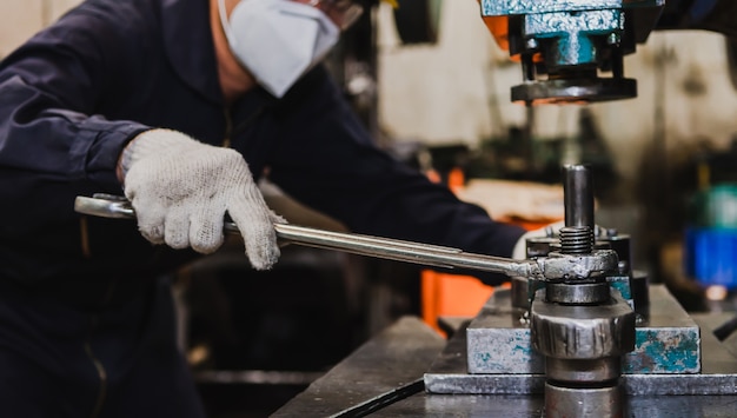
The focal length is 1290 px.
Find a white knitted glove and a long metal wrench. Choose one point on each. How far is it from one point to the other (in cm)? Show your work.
White knitted glove: pixel (196, 196), depth ≈ 125.8 cm
Long metal wrench: pixel (346, 240), depth ≈ 118.1 cm
Offset in the image plane ≈ 15.4 cm
Depth offset = 125.8 − 118.1 = 7.7 cm
Total distance = √(offset in the image plane² + depth offset²) = √(15.4² + 7.7²) = 17.2 cm
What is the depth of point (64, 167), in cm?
134.5
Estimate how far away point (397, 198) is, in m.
1.800
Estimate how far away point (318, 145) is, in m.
1.865
